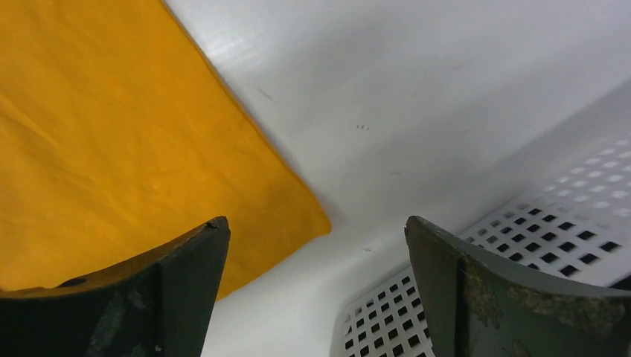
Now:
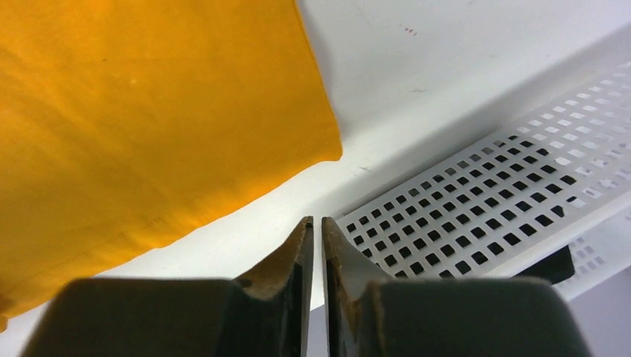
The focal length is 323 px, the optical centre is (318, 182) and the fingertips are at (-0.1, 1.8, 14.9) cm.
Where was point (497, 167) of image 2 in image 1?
[499, 240]
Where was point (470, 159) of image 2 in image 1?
[477, 234]
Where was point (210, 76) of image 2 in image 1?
[204, 176]
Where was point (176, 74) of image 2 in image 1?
[181, 179]
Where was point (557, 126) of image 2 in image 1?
[570, 189]
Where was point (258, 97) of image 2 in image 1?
[244, 188]
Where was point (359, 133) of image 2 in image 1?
[349, 215]
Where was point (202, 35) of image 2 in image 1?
[191, 150]
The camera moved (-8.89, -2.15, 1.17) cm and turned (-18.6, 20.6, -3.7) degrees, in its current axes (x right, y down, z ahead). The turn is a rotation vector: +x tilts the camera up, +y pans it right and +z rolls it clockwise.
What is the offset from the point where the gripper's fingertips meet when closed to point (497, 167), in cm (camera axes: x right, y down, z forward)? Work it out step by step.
Match in image 1: (499, 240)
Lens distortion: small
Corrected for the turn = (499, 240) rotated by (18.6, -20.6, 3.7) degrees = (365, 139)
Disparity in x = 365 - 497 = -132 px
Pixels from centre = 365 - 318 = 47 px
Depth = (focal length · move right - pixels from centre · move ahead) / disparity = (323 · (-8.89) - 47 · 1.17) / (-132) = (-2871.47 - 54.99) / (-132) = -2926.46 / (-132) = 22.2 cm
Right of the camera ≈ 12.5 cm
Down from the camera ≈ -1.0 cm
From the fingertips = (right, down, depth) - fingertips = (12.5, -1.0, 22.2) - (-0.1, 1.8, 14.9) = (12.6, -2.8, 7.3) cm
Between the fingers? no
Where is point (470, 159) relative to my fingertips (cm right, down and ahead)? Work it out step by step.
Match in image 1: (477, 234)
Lens distortion: small
Corrected for the turn = (477, 234) rotated by (18.6, -20.6, 3.7) degrees = (349, 133)
Disparity in x = 349 - 470 = -121 px
Pixels from centre = 349 - 318 = 31 px
Depth = (focal length · move right - pixels from centre · move ahead) / disparity = (323 · (-8.89) - 31 · 1.17) / (-121) = (-2871.47 - 36.27) / (-121) = -2907.74 / (-121) = 24.0 cm
Right of the camera = (x - centre x) · depth / focal length = (470 - 318) · 24.0 / 323 = 11.3 cm
Down from the camera = (y - centre y) · depth / focal length = (159 - 182) · 24.0 / 323 = -1.7 cm
From the fingertips = (right, down, depth) - fingertips = (11.3, -1.7, 24.0) - (-0.1, 1.8, 14.9) = (11.4, -3.5, 9.1) cm
Between the fingers? no
